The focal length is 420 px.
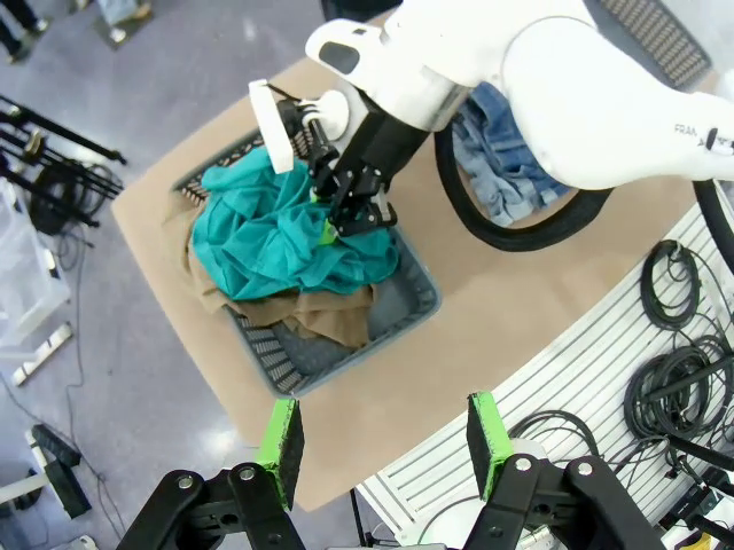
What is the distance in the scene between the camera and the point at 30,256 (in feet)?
4.867

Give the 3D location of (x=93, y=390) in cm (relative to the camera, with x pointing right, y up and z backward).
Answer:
(-117.2, -49.1, -148.4)

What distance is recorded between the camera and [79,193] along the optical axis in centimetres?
157.0

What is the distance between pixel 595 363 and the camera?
0.702 meters

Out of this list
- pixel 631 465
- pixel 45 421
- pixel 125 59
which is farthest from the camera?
pixel 125 59

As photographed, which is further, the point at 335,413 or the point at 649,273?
the point at 649,273

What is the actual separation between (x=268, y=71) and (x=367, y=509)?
1784 millimetres

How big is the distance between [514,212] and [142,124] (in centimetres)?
167.5

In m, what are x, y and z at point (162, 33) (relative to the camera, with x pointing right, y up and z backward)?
(-0.994, 1.182, -1.625)

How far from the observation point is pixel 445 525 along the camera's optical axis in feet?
2.204

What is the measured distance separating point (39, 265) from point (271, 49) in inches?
53.24

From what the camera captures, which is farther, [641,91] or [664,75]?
[664,75]

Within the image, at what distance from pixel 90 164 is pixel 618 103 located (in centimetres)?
200.9

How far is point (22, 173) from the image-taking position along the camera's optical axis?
1596 mm

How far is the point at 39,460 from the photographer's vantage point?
138.7 cm

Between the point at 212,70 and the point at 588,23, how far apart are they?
1.773m

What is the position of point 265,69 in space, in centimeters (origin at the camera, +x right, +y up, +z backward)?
(-42.3, 86.9, -157.7)

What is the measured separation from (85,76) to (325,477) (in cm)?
218.8

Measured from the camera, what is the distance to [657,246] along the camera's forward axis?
2.321 feet

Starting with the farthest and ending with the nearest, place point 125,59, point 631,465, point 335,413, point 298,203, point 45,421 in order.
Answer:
point 125,59 → point 45,421 → point 631,465 → point 335,413 → point 298,203

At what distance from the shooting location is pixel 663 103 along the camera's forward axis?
0.567ft

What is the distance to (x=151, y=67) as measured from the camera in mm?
1608

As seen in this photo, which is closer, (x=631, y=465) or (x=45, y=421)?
(x=631, y=465)
